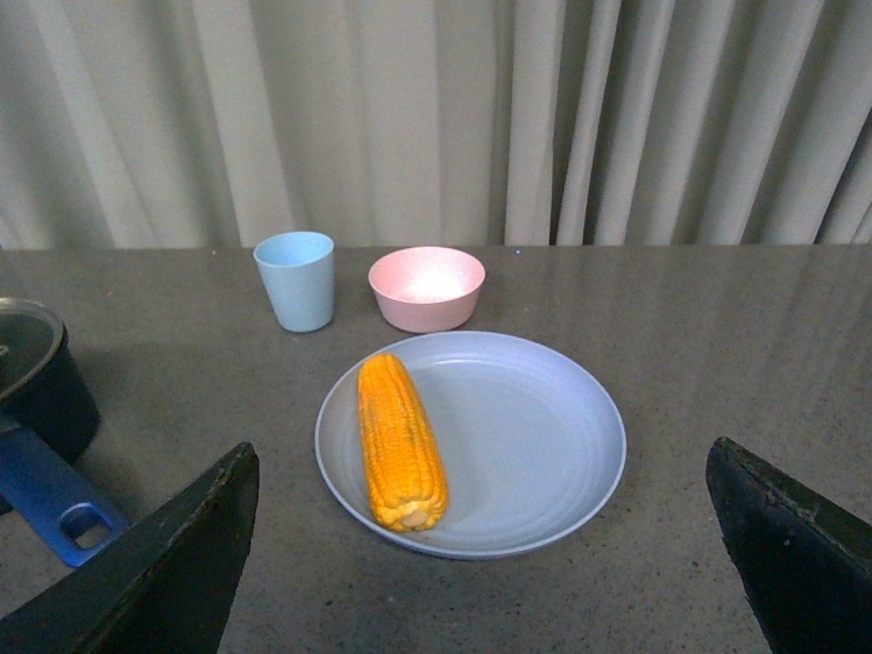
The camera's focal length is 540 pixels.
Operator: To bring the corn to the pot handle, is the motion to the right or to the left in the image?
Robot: Left.
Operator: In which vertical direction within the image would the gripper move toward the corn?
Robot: Down.
